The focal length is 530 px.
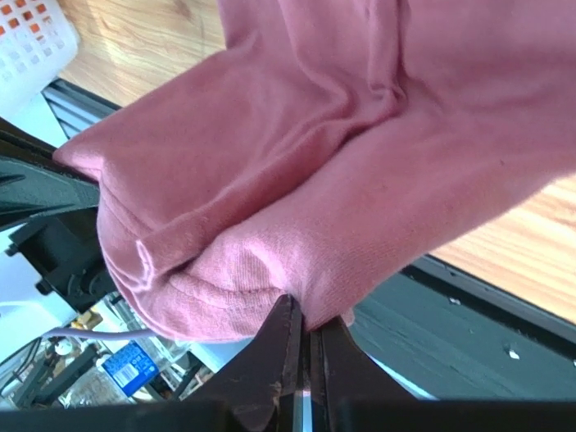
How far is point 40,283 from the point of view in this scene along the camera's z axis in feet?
1.378

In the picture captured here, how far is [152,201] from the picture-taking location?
0.215 m

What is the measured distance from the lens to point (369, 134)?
0.204 metres

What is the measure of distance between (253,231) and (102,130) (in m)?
0.119

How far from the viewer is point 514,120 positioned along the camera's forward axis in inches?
7.38

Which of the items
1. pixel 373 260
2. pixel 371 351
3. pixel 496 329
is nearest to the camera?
pixel 373 260

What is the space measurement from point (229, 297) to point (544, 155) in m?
0.114

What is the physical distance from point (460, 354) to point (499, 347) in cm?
3.7

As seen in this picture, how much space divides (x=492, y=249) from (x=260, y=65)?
14.4cm

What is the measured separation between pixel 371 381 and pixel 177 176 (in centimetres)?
15.8

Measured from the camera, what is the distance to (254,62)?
0.264 m

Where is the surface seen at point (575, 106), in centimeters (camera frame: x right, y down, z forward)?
(9.6, -3.6, 17.3)

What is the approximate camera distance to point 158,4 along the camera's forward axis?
1.165 ft

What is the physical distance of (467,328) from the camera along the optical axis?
304mm

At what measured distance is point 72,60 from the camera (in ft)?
1.793

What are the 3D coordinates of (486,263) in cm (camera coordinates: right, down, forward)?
(10.1, 2.4, 26.4)

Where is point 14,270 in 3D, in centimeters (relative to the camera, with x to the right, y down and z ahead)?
(-21.8, 4.4, 42.8)

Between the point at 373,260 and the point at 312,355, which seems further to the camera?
the point at 373,260

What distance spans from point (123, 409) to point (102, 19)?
1.502 ft

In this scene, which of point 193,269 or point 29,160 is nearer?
point 193,269

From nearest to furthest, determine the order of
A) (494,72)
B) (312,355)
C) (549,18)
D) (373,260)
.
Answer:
(312,355), (373,260), (549,18), (494,72)

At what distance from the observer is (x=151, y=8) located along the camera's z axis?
36.7 centimetres

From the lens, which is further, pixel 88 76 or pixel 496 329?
pixel 88 76
